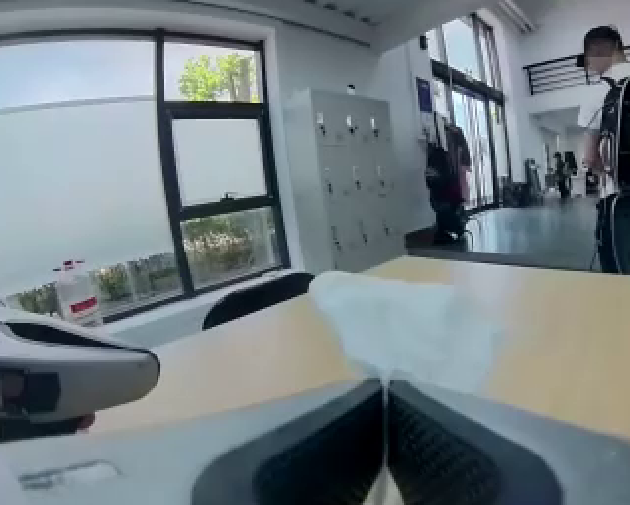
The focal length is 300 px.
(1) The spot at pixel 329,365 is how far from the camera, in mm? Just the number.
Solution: 499
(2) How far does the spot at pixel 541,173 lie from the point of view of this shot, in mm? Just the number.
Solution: 3908
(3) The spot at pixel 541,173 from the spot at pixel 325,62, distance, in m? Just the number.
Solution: 3.917
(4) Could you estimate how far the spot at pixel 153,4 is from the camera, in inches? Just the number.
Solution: 66.7
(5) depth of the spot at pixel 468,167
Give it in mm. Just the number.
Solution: 2937
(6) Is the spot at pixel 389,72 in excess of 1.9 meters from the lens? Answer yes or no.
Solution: Yes.
